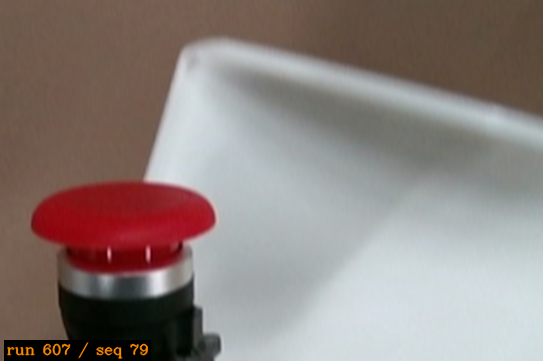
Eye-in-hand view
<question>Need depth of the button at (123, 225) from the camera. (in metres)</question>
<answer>0.133 m</answer>
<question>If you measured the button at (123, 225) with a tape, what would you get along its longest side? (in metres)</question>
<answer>0.037 m</answer>
